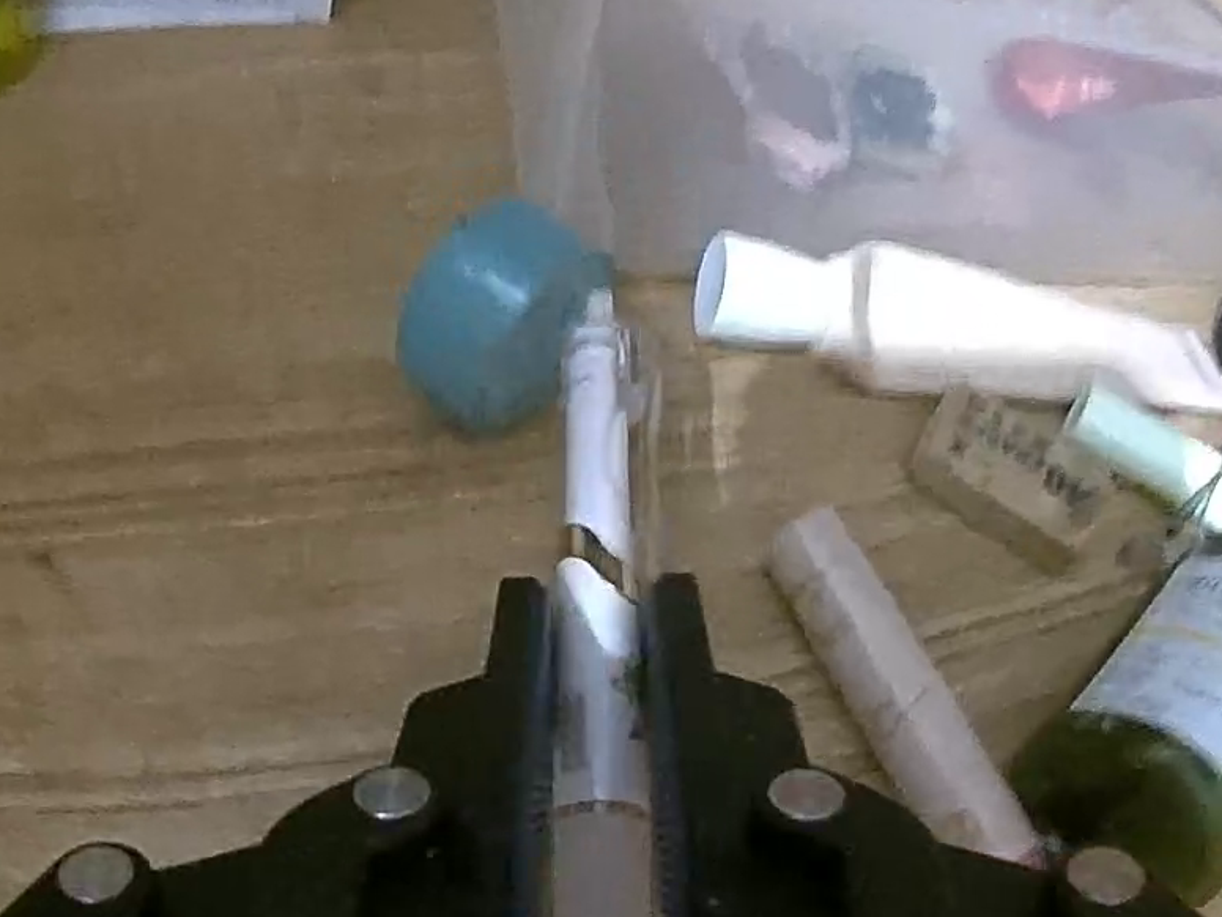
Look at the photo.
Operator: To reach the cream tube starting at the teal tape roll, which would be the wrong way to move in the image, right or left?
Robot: left
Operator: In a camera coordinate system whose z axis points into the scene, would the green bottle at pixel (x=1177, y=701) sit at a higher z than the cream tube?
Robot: no
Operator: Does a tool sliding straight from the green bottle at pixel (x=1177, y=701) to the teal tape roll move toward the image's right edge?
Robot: no
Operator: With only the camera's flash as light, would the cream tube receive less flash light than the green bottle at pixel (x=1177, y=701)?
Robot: yes
